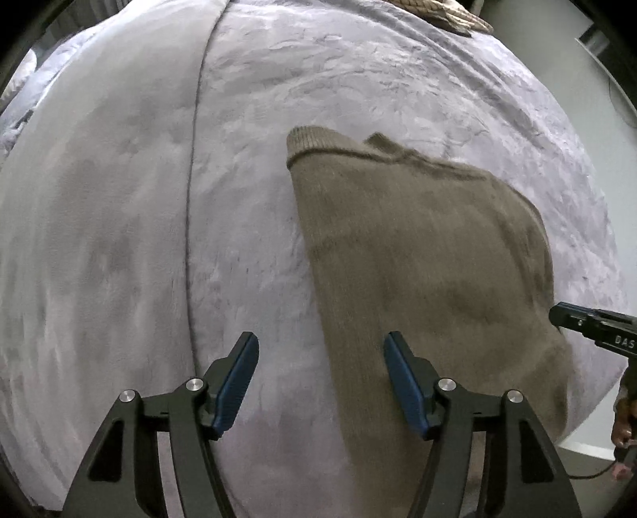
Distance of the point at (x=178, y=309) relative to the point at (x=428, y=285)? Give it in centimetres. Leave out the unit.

17.5

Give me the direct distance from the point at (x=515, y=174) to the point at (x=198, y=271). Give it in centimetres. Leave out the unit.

36.7

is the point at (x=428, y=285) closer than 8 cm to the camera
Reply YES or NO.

NO

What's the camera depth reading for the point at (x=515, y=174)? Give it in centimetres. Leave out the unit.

22.1

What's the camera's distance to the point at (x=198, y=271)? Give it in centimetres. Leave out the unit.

16.9

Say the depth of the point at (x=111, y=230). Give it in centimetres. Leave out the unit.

15.3

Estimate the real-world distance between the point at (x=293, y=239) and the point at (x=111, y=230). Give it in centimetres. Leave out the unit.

16.0

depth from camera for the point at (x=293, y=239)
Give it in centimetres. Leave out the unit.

17.8

